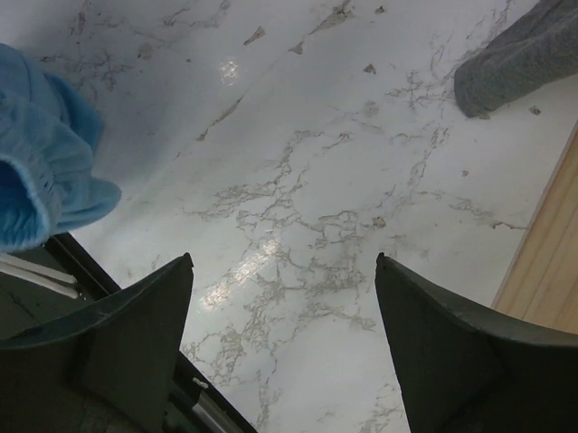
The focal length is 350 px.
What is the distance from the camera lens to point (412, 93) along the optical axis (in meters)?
0.290

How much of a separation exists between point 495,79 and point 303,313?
0.792ft

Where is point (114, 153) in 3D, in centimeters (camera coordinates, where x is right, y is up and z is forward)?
(-15.6, 5.6, 31.3)

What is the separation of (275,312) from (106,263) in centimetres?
16.7

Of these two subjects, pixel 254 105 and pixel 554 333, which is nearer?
pixel 554 333

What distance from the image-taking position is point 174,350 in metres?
0.127

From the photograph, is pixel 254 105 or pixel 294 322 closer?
pixel 254 105

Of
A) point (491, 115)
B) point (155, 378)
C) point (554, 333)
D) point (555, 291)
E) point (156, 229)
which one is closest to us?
point (554, 333)

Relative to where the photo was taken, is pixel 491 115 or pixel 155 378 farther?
pixel 491 115

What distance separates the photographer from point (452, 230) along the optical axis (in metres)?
0.309

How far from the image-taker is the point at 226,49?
29.1 centimetres

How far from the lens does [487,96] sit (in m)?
0.250

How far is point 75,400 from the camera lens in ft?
0.225

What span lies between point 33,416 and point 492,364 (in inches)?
3.29

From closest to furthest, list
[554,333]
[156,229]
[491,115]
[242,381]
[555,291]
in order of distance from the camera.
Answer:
[554,333] → [555,291] → [491,115] → [156,229] → [242,381]

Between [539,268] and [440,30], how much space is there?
0.672ft

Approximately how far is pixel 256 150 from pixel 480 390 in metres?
0.261

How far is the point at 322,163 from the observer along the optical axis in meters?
0.304

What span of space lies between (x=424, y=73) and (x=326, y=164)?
10.8 centimetres

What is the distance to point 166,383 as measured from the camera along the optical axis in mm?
119

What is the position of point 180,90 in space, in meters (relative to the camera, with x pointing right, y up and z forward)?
(-0.092, 0.107, 0.299)

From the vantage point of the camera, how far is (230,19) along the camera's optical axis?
0.287m

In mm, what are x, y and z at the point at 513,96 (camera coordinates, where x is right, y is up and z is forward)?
(152, 81, 238)
